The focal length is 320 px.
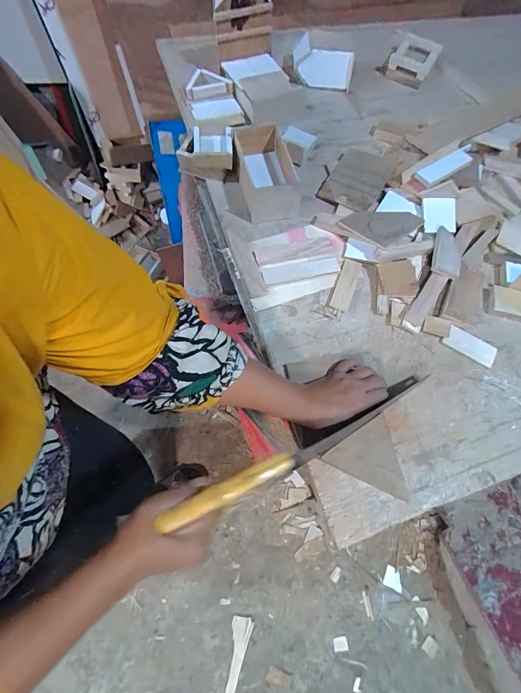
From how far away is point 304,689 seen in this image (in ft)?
2.662

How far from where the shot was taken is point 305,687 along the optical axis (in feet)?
2.668

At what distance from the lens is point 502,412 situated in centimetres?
46.4

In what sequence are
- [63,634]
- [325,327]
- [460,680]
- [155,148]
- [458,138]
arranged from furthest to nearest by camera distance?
1. [155,148]
2. [460,680]
3. [458,138]
4. [325,327]
5. [63,634]

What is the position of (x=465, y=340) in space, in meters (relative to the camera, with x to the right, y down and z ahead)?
(0.343, -0.008, 0.508)

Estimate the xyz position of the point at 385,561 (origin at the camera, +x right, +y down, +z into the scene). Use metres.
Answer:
(0.402, 0.689, 0.949)

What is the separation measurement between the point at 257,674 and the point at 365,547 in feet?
1.495

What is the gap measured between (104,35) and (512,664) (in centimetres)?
216.2

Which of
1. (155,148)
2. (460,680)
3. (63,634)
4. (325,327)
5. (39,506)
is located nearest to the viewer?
(63,634)

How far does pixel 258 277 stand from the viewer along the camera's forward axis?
545mm

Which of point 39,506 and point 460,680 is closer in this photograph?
point 39,506

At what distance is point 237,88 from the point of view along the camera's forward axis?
2.316 feet

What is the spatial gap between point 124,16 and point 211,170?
81.7 centimetres

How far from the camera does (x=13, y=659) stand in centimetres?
25.6

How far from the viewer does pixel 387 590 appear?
90.6 cm

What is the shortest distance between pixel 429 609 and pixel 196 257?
118.6cm

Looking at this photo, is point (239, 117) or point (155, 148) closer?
point (239, 117)

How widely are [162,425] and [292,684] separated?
2.786 ft

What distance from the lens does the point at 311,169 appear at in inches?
25.88

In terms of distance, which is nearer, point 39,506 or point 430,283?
point 39,506

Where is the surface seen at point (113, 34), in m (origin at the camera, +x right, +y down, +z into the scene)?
(-0.443, -0.950, 1.088)

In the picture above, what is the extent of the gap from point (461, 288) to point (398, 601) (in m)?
0.948

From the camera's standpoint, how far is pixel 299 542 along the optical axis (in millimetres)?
981
